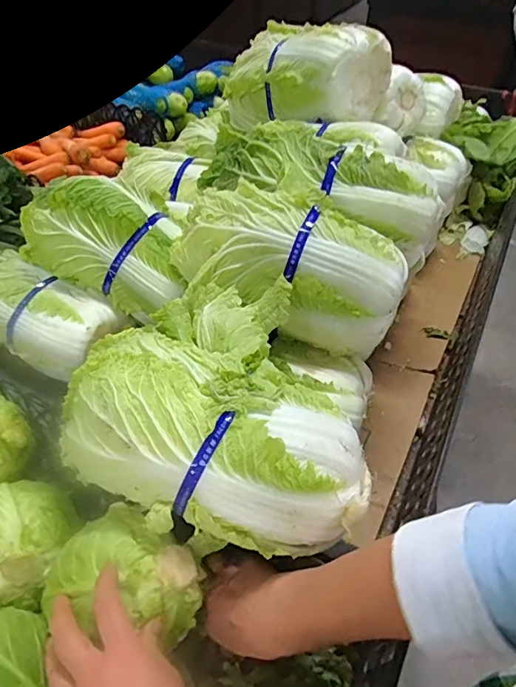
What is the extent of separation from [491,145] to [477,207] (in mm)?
132

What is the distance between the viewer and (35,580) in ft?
1.50

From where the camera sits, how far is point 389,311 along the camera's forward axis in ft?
1.76

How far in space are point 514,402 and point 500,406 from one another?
0.06 metres

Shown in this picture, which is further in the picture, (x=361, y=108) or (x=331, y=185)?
(x=361, y=108)

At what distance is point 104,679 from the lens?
335 millimetres

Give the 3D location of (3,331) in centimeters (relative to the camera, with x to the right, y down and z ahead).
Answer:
(-37.2, -1.8, 68.7)

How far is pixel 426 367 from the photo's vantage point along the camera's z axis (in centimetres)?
72.5

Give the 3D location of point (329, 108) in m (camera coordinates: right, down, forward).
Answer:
(0.128, -0.421, 0.843)

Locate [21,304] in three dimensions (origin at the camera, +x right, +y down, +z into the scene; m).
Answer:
(-0.343, -0.056, 0.682)

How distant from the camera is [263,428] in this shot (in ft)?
1.30

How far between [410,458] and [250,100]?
0.73 metres

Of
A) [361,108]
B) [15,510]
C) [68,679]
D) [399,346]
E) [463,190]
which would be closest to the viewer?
[68,679]

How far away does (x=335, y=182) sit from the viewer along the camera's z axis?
0.63 m

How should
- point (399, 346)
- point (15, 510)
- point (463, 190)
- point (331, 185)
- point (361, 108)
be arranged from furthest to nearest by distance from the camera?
1. point (463, 190)
2. point (361, 108)
3. point (399, 346)
4. point (331, 185)
5. point (15, 510)

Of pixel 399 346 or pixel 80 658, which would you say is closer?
pixel 80 658

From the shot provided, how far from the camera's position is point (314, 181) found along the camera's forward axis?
633 millimetres

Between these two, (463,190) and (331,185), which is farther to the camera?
(463,190)

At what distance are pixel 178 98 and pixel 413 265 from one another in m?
0.93

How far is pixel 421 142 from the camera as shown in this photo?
3.311ft

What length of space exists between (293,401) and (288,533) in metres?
0.12

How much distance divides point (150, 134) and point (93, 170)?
228mm

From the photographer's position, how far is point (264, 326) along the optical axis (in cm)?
52.8
